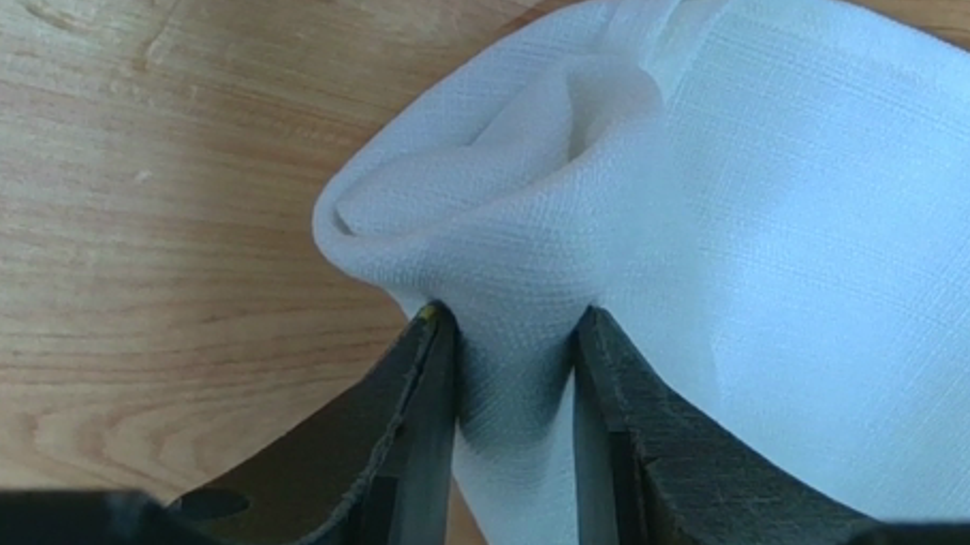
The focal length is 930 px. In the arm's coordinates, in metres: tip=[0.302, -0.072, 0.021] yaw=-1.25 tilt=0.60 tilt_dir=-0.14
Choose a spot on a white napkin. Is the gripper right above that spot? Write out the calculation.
White napkin: at (926, 274)
Where the gripper would land: (514, 327)
Error right in the image ≈ 0.093 m
Error up in the image ≈ -0.008 m, ignoring height (the point only appears above the landing spot because of the viewpoint)
Image right, in the arm's axes = (cos(yaw), sin(yaw)) = (cos(-1.25), sin(-1.25)) = (0.315, -0.949)
Image up, in the arm's axes = (-sin(yaw), cos(yaw)) = (0.949, 0.315)
Move = error right × image right + error up × image up = 0.093 × (0.315, -0.949) + (-0.008) × (0.949, 0.315) = (0.022, -0.091) m
Target = tip + move = (0.302, -0.072) + (0.022, -0.091) = (0.324, -0.163) m
Length of the move = √(0.022² + (-0.091)²) = 0.094 m
Lined up (within 0.02 m)? 0.094 ≥ 0.02, so no
